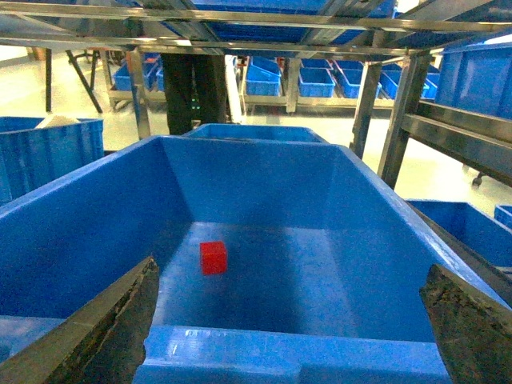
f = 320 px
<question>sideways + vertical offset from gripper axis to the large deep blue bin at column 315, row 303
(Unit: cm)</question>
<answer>Move the gripper 5.7 centimeters to the right and 27.0 centimeters down.</answer>
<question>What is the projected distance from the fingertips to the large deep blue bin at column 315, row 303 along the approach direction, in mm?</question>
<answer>That'd be 230 millimeters.</answer>
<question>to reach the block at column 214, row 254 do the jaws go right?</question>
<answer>no</answer>
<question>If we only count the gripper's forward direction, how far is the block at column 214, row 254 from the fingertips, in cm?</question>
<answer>That'd be 28.6 centimeters.</answer>
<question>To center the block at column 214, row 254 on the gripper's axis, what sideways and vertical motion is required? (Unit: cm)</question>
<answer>The in-plane displacement from the gripper axis to the block at column 214, row 254 amounts to 8.6 centimeters to the left and 23.3 centimeters down.</answer>
